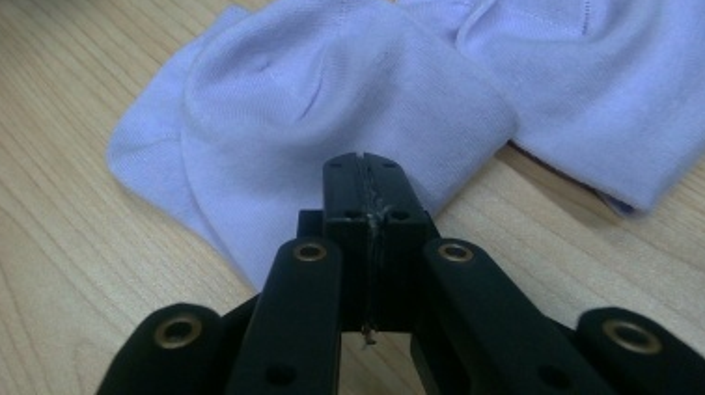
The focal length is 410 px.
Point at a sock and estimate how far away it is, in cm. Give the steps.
Location: (317, 79)
Opposite edges: (204, 238), (415, 22)
Apparent size = sqrt((415 - 204)**2 + (238 - 22)**2) = 302 px
Real size ~ 8.3 cm
Distance from the camera = focal length * real size / apparent size = 410 * 8.3 / 302 = 11.3 cm
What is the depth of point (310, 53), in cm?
11.1
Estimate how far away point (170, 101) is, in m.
0.14
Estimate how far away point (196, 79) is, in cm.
12.3
